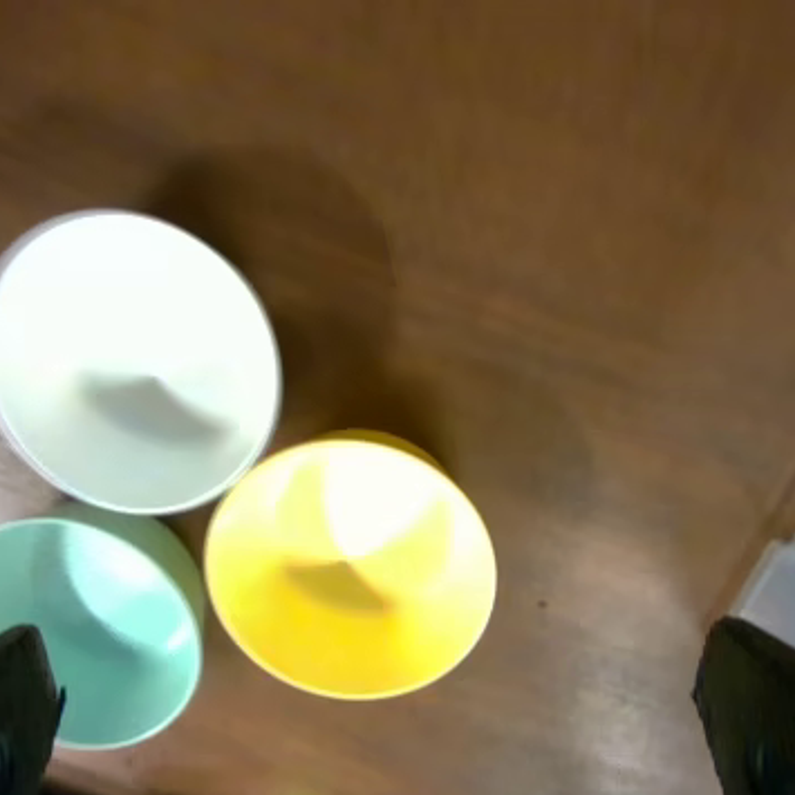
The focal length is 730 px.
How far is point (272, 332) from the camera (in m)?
0.319
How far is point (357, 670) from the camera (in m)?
0.318
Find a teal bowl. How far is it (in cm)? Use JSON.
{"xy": [81, 572], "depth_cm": 36.1}
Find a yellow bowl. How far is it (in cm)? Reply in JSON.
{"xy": [350, 567], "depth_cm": 34.7}
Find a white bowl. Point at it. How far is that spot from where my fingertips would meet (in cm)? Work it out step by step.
Where the fingertips would meet: pixel (378, 662), depth ≈ 9.5 cm
White bowl: pixel (126, 350), depth ≈ 32.4 cm
Ahead = object depth - fingertip depth = 32.4 - 9.5 = 22.9 cm
Right of the fingertips ≈ -11.5 cm
Down from the fingertips ≈ -5.8 cm
Straight-line distance = sqrt(ahead^2 + right^2 + down^2) = sqrt(22.9^2 + (-11.5)^2 + (-5.8)^2) = 26.3 cm
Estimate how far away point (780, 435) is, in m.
0.313
